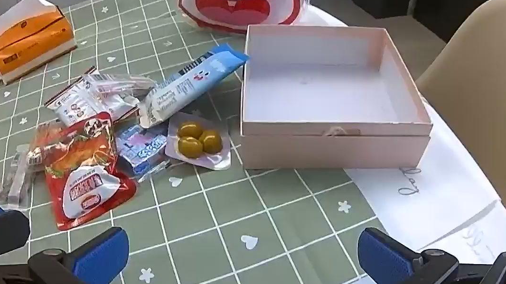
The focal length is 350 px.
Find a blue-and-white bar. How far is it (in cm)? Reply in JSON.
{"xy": [190, 84], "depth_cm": 40.6}
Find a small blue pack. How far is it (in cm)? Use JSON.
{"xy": [140, 149], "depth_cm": 38.9}
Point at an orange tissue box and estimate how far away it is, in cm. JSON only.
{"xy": [32, 42], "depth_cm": 52.1}
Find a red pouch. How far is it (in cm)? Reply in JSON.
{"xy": [83, 177], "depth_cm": 35.2}
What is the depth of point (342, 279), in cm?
28.8
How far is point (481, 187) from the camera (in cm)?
33.6
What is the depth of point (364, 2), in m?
2.295
